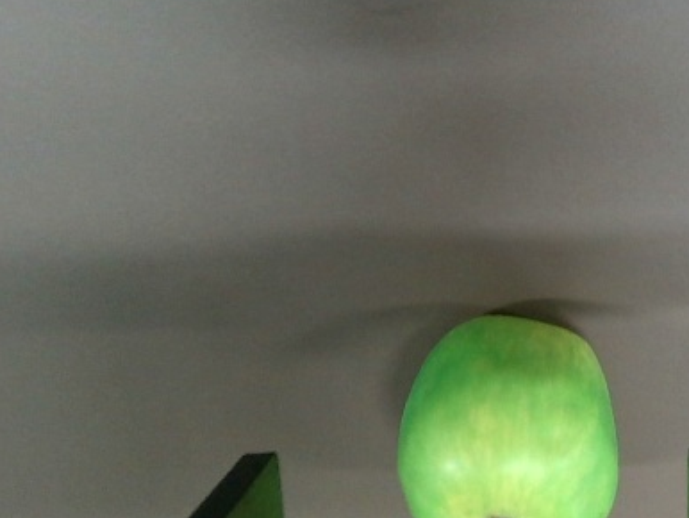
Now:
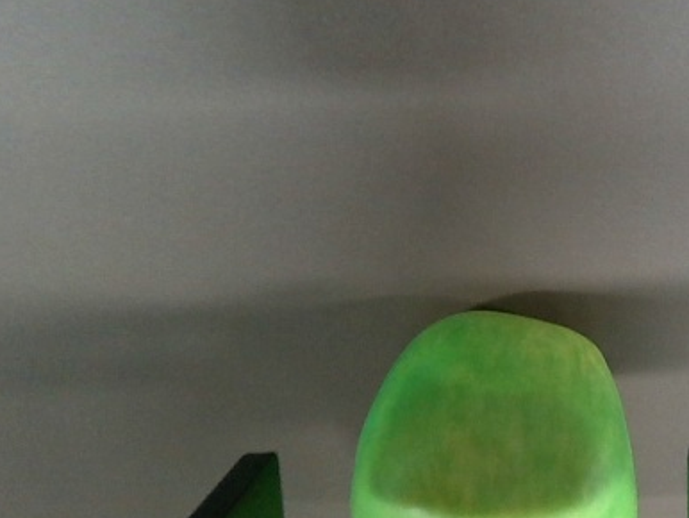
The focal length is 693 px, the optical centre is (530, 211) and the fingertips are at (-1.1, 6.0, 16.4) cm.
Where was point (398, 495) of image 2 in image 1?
[437, 455]
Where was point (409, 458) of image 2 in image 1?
[444, 427]
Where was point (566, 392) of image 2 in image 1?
[562, 379]
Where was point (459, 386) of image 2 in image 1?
[480, 374]
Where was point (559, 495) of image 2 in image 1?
[557, 456]
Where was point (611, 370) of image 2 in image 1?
[599, 358]
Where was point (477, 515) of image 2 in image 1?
[495, 470]
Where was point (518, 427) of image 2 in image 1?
[526, 405]
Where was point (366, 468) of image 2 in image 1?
[410, 435]
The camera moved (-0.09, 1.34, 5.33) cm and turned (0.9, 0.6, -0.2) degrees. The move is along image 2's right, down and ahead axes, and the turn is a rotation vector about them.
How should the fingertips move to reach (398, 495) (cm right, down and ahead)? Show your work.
In image 1: (437, 455)
Lens distortion: small
Without the rotation = (437, 455) rotated by (-0.9, -0.6, 0.2) degrees = (428, 467)
Parallax in x = 428 − 398 = 30 px
Pixels from centre = 428 − 530 = -102 px
Depth = (focal length × move right − pixels from centre × move ahead) / parallax = (693 × (-0.09) − (-102) × 5.33) / 30 = (-62.37 − (-543.66)) / 30 = 481.29 / 30 = 16.0 cm
Right of the camera = (x − centre x) × depth / focal length = (398 − 530) × 16.0 / 693 = -3.0 cm
Down from the camera = (y − centre y) × depth / focal length = (495 − 211) × 16.0 / 693 = 6.6 cm
From the fingertips = (right, down, depth) − fingertips = (-3.0, 6.6, 16.0) − (-1.1, 6.0, 16.4) = (-1.9, 0.6, -0.4) cm
Is that point where the fingertips would close? maybe
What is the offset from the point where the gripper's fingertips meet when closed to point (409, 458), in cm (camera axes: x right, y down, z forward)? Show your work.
In image 1: (444, 427)
Lens distortion: small
Without the rotation = (444, 427) rotated by (-0.9, -0.6, 0.2) degrees = (435, 439)
Parallax in x = 435 − 409 = 26 px
Pixels from centre = 435 − 530 = -95 px
Depth = (focal length × move right − pixels from centre × move ahead) / parallax = (693 × (-0.09) − (-95) × 5.33) / 26 = (-62.37 − (-506.35)) / 26 = 443.98 / 26 = 17.1 cm
Right of the camera = (x − centre x) × depth / focal length = (409 − 530) × 17.1 / 693 = -3.0 cm
Down from the camera = (y − centre y) × depth / focal length = (458 − 211) × 17.1 / 693 = 6.1 cm
From the fingertips = (right, down, depth) − fingertips = (-3.0, 6.1, 17.1) − (-1.1, 6.0, 16.4) = (-1.9, 0.1, 0.7) cm
Is that point where the fingertips would close? maybe
